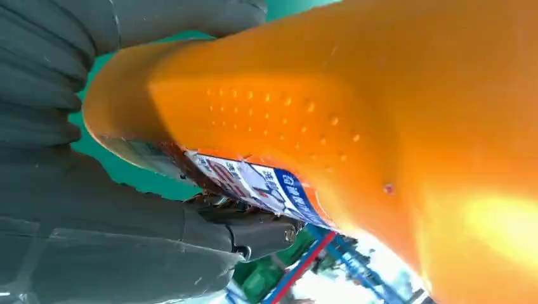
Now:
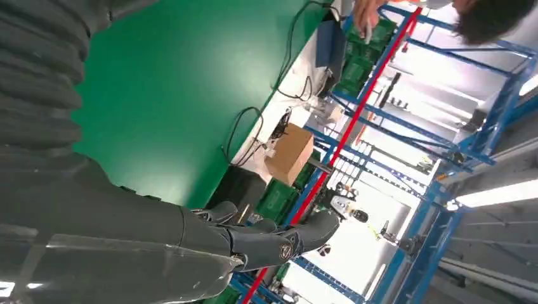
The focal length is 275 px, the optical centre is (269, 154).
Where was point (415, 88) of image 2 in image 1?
out of view
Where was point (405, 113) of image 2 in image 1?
out of view
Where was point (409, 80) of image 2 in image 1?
out of view
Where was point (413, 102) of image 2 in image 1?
out of view
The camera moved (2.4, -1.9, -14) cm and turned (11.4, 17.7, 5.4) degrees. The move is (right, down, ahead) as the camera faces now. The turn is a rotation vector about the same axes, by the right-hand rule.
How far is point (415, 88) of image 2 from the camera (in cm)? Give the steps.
Same point in image 1: out of view, so can't triangulate
Depth ~ 466.6 cm
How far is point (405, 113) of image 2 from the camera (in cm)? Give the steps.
Same point in image 1: out of view, so can't triangulate
Depth ~ 477.7 cm
